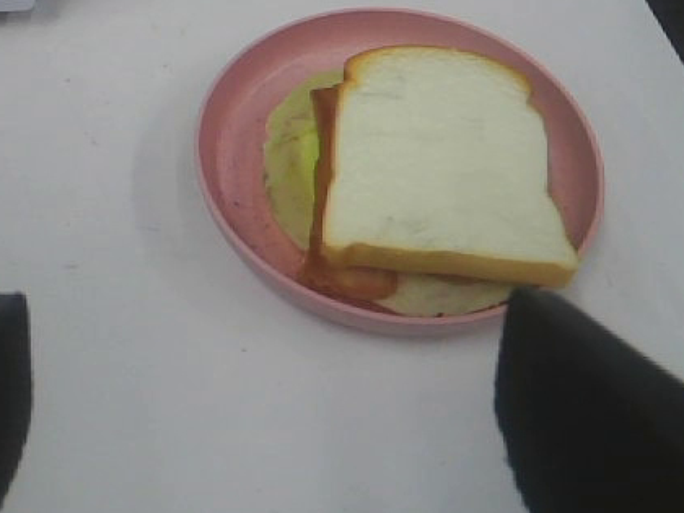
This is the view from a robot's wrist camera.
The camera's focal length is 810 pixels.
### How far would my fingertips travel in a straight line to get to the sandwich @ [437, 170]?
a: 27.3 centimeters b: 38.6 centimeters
a

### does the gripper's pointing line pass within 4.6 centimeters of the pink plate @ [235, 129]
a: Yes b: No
b

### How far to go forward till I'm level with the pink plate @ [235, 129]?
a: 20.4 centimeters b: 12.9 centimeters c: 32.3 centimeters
c

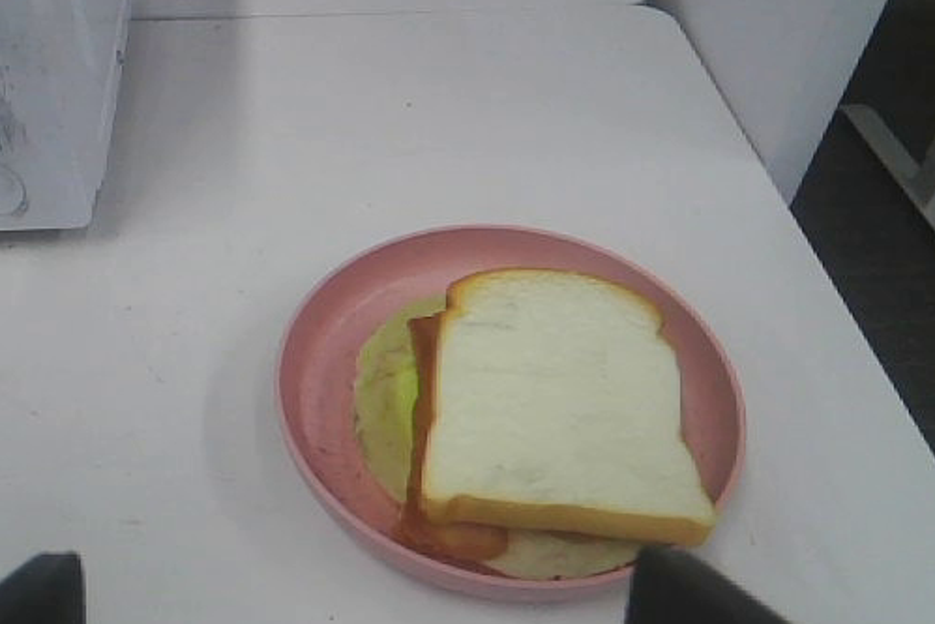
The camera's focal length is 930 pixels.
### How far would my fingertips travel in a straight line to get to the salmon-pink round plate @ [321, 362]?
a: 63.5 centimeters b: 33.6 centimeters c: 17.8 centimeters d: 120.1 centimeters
b

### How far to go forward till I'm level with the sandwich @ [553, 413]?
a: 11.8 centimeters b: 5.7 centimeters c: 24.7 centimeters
c

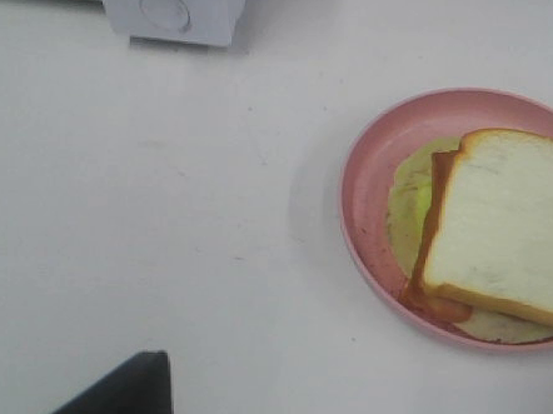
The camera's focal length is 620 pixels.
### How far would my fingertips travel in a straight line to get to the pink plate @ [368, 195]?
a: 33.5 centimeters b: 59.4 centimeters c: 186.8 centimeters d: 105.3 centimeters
a

